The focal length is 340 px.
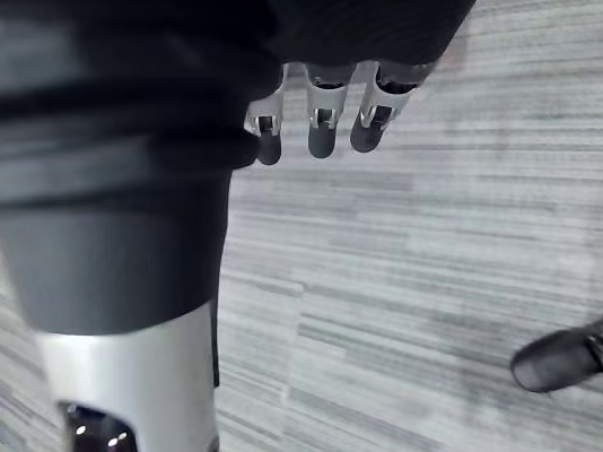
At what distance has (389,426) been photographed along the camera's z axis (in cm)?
60.8

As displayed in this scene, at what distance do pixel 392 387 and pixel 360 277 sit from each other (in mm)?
195

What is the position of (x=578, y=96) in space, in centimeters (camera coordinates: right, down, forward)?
(41.9, -19.6, 53.6)

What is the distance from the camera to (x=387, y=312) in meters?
0.622

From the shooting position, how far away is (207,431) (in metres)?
0.067

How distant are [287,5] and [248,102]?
0.019 m

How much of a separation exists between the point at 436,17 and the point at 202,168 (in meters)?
0.061

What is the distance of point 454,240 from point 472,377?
221mm

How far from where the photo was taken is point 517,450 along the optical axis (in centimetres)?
53.3

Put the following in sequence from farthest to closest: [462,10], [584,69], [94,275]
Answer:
1. [584,69]
2. [462,10]
3. [94,275]

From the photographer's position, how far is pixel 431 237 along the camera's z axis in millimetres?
601

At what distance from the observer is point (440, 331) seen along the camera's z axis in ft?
1.922

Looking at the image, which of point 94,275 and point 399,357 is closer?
point 94,275

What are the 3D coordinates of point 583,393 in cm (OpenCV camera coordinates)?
(40.3, 24.0, 50.8)

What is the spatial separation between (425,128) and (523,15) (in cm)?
22.3

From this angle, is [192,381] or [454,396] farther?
[454,396]

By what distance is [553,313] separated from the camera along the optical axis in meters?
0.530

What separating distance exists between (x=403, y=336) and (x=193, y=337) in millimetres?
607

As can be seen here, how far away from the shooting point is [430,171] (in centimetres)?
60.8

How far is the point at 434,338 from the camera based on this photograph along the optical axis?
1.933 feet

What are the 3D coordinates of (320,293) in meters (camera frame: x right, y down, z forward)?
(0.036, 0.132, 0.678)

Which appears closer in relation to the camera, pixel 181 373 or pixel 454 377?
pixel 181 373

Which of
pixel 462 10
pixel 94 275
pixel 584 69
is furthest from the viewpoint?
pixel 584 69
